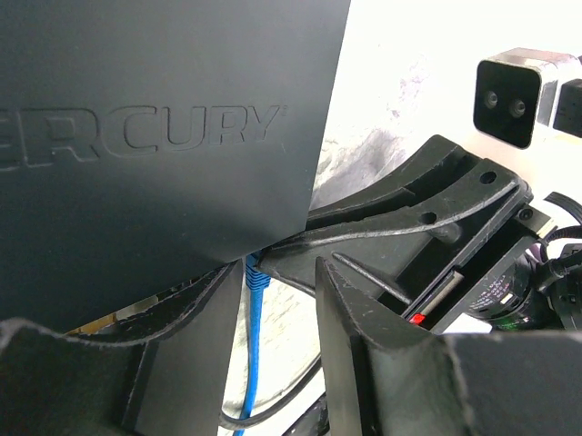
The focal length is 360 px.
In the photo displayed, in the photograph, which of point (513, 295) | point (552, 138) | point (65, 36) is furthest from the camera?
point (513, 295)

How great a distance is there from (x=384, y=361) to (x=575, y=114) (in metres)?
0.182

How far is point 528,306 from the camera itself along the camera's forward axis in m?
0.214

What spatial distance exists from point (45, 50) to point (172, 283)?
6.8cm

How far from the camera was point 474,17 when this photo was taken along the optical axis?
292 millimetres

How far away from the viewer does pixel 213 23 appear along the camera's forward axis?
8.5 cm

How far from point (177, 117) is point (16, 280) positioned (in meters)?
0.050

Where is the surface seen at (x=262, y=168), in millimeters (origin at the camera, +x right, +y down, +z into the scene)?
(-9, -16, 113)

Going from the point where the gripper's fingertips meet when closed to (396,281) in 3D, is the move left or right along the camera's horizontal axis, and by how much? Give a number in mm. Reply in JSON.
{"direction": "right", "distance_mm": 60}

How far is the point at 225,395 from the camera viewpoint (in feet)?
0.711

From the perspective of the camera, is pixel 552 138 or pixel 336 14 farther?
pixel 552 138

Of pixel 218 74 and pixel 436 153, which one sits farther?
pixel 436 153

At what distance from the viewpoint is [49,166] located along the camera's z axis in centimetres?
7.1

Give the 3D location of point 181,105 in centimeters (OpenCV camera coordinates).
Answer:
(-2.5, -2.6, 8.1)

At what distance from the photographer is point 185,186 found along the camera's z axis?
9.3cm

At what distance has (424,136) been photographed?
30.9 cm

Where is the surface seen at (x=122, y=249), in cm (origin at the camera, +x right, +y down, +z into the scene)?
(-4.2, 0.7, 8.9)

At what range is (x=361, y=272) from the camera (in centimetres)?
17.0

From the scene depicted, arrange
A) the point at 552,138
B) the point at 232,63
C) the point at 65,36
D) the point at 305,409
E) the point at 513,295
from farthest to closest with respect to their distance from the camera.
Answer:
the point at 305,409 > the point at 513,295 > the point at 552,138 > the point at 232,63 > the point at 65,36

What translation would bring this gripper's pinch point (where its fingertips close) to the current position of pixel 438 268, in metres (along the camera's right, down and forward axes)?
(0.078, 0.005, 0.021)

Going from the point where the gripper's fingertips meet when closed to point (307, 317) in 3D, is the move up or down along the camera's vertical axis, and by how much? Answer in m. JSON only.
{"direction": "down", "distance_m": 0.055}

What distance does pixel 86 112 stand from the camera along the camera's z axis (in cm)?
7.2

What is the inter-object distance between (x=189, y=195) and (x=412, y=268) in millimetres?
127

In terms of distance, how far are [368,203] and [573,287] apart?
0.127m

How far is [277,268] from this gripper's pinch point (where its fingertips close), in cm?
1.1

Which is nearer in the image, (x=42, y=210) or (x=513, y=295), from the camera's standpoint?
(x=42, y=210)
